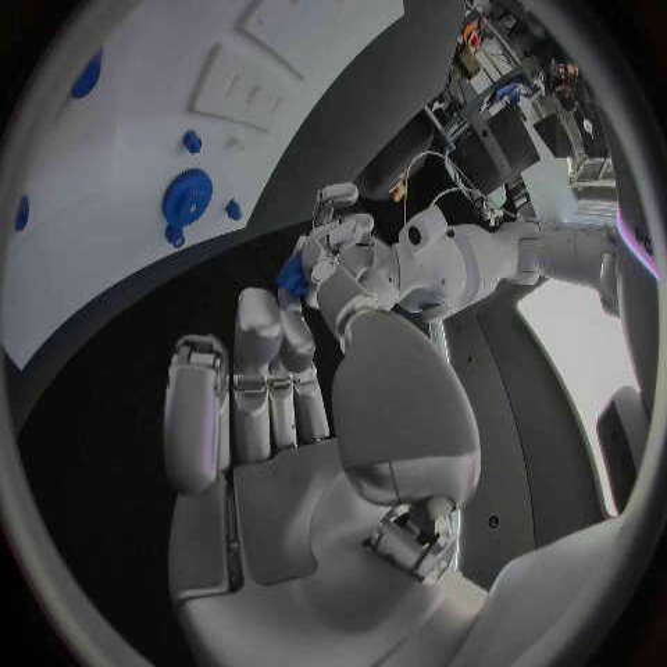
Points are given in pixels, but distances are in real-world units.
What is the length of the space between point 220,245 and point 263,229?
5.19 inches

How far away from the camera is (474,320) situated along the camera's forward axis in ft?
6.226

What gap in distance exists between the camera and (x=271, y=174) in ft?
0.900

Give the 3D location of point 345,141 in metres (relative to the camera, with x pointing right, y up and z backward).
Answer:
(0.039, 0.358, -0.349)

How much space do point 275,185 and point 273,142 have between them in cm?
10.7

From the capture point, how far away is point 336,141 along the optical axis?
0.329 metres

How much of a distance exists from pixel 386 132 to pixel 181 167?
57.7cm

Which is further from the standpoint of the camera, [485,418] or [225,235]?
[485,418]

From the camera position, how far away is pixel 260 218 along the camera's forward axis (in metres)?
0.368

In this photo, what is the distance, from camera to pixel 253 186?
25.9cm

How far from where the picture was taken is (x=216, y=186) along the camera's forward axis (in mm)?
193

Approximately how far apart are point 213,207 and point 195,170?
80 millimetres

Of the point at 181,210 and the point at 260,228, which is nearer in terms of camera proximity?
the point at 181,210

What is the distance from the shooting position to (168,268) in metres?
0.226

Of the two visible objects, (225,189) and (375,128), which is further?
(375,128)

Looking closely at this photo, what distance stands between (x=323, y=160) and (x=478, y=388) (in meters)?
2.166

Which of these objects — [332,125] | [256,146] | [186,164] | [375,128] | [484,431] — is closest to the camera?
[186,164]

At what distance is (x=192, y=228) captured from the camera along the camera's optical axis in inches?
8.25

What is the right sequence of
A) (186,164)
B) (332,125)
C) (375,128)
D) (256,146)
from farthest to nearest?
(375,128) > (332,125) > (256,146) > (186,164)

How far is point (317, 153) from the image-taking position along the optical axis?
32.3 cm

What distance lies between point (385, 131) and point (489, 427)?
2.081 metres

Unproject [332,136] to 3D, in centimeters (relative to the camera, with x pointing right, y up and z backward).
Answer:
(0.9, 32.2, -30.5)

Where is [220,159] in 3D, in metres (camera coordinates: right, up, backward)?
(-0.127, 0.164, -0.163)
